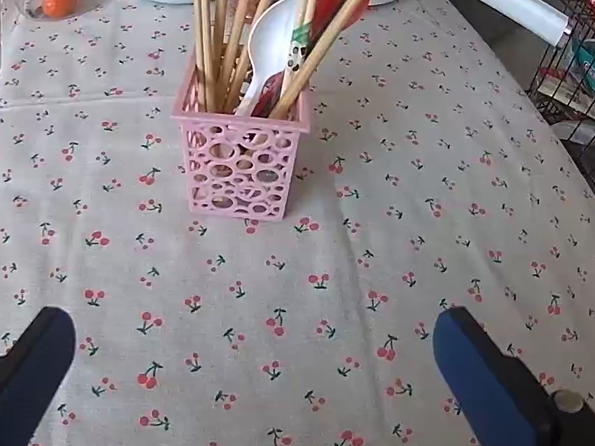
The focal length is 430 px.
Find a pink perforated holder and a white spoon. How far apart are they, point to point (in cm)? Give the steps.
Pink perforated holder: at (238, 162), depth ≈ 26.5 cm
White spoon: at (269, 39), depth ≈ 25.5 cm
Difference in the image plane ≈ 7.9 cm
Depth difference = 26.5 − 25.5 = 1.0 cm
Straight-line distance = √(difference in the image plane² + depth difference²) = √(7.9² + 1.0²) = 8.0 cm
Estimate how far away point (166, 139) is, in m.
0.349
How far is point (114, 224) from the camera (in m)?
0.300
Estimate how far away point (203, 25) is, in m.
0.257
